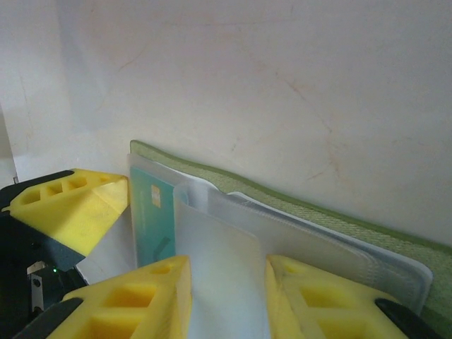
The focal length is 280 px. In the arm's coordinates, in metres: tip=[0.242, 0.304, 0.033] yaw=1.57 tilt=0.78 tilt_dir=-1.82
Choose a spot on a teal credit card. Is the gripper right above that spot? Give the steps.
Teal credit card: pixel (151, 194)
Where the gripper would land: (256, 250)
Error right in the picture: about -0.070 m
Error up in the picture: about 0.004 m
Picture right, in the arm's axes = (cos(yaw), sin(yaw)) = (cos(1.57), sin(1.57)) = (0.001, 1.000)
Picture up, in the arm's axes = (-sin(yaw), cos(yaw)) = (-1.000, 0.001)
Move = error right * picture right + error up * picture up = -0.070 * (0.001, 1.000) + 0.004 * (-1.000, 0.001) = (-0.004, -0.070) m
Goal = tip + move = (0.242, 0.304) + (-0.004, -0.070) = (0.238, 0.234) m
Distance to move = sqrt((-0.004)^2 + (-0.070)^2) = 0.070 m
Lined up (within 0.02 m)? 0.070 >= 0.02, so no
